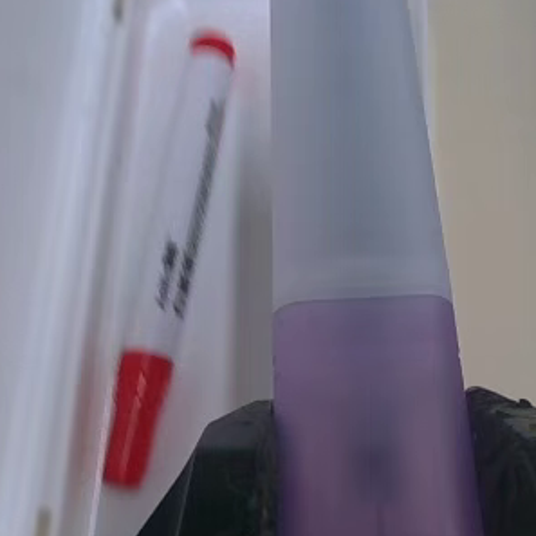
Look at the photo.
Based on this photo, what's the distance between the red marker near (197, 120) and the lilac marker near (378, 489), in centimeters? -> 14.8 cm.
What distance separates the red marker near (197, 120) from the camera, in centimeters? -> 20.2 cm.
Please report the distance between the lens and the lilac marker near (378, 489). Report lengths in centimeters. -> 8.7 cm.
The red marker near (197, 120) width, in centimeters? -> 1.2 cm.
